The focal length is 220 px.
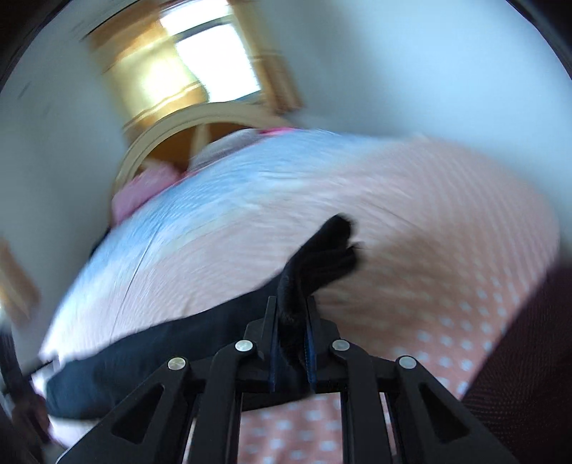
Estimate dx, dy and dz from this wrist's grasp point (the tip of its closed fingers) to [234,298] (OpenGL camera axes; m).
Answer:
(-0.063, -0.024, -0.116)

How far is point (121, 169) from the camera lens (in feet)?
4.68

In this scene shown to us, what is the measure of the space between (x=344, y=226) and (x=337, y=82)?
2.10 meters

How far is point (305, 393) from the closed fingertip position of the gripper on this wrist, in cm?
8.0

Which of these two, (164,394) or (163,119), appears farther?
(163,119)

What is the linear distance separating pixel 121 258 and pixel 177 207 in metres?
0.30

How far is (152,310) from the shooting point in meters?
0.31

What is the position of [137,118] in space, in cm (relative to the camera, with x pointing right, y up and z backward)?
(-125.8, 106.1, -129.1)

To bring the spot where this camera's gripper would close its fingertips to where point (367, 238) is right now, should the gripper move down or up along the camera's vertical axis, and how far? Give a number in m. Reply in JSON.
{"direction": "up", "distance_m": 0.046}

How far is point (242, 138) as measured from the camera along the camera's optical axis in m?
1.39

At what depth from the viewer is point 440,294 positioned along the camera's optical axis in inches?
6.34

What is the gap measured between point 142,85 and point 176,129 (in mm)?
575

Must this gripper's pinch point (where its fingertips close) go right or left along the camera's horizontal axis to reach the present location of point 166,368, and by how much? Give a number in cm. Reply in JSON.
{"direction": "left", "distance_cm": 4.4}

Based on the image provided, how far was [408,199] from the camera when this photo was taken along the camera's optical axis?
283 millimetres

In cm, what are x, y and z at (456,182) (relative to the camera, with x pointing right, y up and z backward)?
(27.4, 10.3, -27.1)

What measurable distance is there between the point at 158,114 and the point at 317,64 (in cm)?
145.1

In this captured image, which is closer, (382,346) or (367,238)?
(382,346)

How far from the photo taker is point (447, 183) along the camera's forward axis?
27.7cm

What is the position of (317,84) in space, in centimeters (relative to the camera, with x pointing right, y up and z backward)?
(26.1, 143.7, -157.8)

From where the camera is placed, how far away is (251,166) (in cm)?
82.4

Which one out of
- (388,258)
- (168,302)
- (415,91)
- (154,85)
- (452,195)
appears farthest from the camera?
(154,85)

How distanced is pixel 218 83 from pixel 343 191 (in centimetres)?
183.1

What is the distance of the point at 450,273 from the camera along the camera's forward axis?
0.555ft

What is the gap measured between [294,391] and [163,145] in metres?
1.92

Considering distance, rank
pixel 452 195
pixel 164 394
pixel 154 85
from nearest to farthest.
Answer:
pixel 164 394 → pixel 452 195 → pixel 154 85

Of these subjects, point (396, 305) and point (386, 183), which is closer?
point (396, 305)

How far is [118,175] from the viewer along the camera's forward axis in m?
1.44
